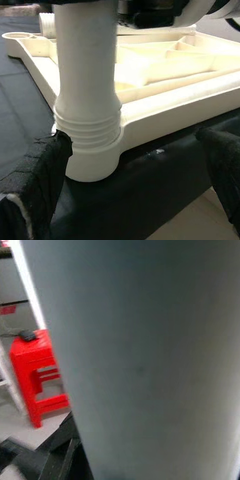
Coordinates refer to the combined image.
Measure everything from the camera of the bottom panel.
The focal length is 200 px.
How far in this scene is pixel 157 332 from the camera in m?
0.038

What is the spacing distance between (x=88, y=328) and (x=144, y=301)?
1.3 centimetres

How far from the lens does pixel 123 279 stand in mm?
34

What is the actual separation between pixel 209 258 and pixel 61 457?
6.6 centimetres

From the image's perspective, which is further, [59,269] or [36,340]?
[36,340]

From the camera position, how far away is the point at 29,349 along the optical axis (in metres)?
0.862

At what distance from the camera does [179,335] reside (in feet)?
0.122

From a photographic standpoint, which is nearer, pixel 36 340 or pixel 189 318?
pixel 189 318

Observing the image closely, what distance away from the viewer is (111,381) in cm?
4.6

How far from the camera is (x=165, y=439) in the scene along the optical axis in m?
0.052

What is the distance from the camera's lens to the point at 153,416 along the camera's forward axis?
0.159 ft

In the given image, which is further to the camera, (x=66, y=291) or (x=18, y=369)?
(x=18, y=369)

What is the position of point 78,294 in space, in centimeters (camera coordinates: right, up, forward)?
(-0.8, 1.2, 3.9)

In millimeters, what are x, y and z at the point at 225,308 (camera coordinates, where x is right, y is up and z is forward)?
(19, 9, 35)

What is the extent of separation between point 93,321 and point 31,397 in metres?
1.038

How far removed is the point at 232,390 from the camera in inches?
1.75
